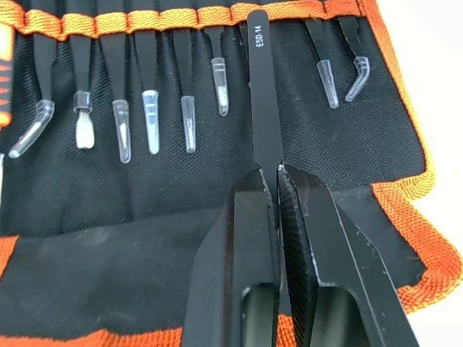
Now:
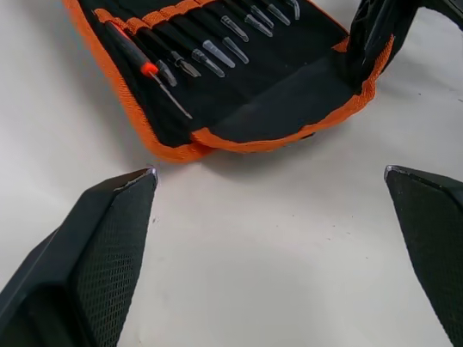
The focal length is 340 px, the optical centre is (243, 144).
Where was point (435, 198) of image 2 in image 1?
on the gripper
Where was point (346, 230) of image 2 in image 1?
out of view
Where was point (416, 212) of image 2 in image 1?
on the gripper
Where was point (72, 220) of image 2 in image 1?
on the gripper
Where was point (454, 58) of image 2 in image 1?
out of view
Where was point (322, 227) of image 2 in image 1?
out of view
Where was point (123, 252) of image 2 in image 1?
on the gripper
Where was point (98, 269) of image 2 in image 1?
on the gripper
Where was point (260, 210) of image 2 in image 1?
out of view
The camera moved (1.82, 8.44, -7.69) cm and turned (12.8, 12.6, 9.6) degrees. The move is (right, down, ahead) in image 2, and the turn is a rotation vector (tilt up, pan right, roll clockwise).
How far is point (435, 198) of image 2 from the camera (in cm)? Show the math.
Same point in image 1: it moves with the camera, so can't triangulate
Depth: about 7.7 cm
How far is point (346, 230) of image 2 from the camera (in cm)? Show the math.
Same point in image 1: out of view, so can't triangulate
Depth: about 18.0 cm
